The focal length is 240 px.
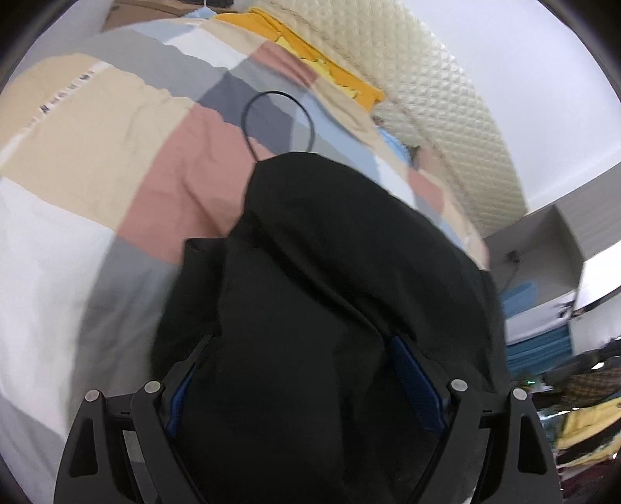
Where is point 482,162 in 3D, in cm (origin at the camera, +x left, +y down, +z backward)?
(-85.4, -52.4, -83.8)

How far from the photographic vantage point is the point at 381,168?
60.1 centimetres

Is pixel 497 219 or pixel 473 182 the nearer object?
pixel 473 182

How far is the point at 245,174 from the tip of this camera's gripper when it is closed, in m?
0.228

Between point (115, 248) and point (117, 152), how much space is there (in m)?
0.116

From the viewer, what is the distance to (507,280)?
125.9cm

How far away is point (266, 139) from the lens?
1.084ft

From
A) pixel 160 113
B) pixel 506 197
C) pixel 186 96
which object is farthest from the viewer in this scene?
pixel 506 197

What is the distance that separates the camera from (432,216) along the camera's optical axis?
0.728m

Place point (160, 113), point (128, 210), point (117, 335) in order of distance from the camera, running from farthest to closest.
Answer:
point (160, 113), point (128, 210), point (117, 335)

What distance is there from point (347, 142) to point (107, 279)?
566mm

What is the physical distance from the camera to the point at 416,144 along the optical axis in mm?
882

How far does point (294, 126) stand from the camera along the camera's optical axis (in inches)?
15.83

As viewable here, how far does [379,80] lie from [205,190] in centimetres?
89.9

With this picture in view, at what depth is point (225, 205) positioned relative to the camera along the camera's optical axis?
0.798 ft

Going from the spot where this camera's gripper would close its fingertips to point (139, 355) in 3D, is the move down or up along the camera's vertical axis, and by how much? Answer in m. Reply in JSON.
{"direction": "down", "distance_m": 0.028}

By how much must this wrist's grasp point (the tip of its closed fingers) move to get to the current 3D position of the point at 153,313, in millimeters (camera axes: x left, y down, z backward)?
(119, -1, -25)

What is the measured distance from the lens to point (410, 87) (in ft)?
2.240

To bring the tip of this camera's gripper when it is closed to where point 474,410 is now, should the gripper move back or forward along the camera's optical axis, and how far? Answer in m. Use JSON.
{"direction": "back", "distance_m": 0.075}

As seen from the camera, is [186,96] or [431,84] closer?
[186,96]

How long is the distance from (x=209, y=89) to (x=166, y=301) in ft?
1.126

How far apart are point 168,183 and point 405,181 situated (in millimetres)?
714

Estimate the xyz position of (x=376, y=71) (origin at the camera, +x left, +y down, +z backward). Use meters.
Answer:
(-0.270, -0.776, -0.657)

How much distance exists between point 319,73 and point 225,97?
0.353 metres

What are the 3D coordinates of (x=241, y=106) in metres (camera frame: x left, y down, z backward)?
(0.108, -0.271, -0.317)

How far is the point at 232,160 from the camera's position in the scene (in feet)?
0.885

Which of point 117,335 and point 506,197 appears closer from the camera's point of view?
point 117,335
